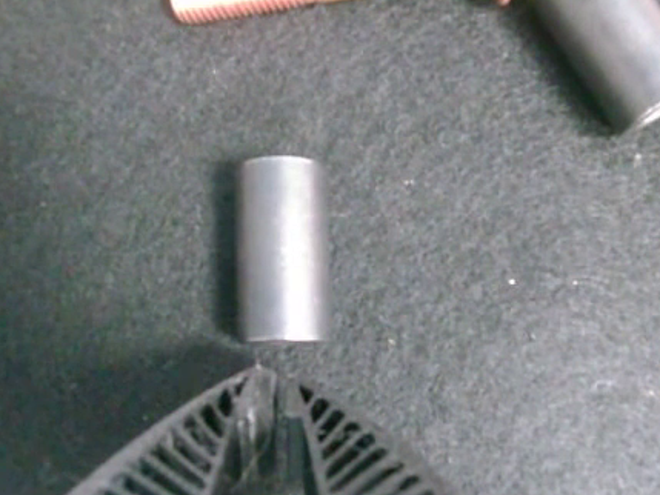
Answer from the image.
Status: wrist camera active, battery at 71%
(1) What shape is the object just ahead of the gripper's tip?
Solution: A cylinder
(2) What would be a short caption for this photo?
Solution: Metal cylinder in front of a gripper
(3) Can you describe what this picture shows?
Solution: A silvery metal cylinder lies on a dark, felt-like surface in front of a black ribbed gripper, with a grey cylinder and a copper-coloured ridged piece partly in view at the top.
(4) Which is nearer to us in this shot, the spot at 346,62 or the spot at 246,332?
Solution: The spot at 246,332, it seems.
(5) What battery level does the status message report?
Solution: The battery is at 71%.
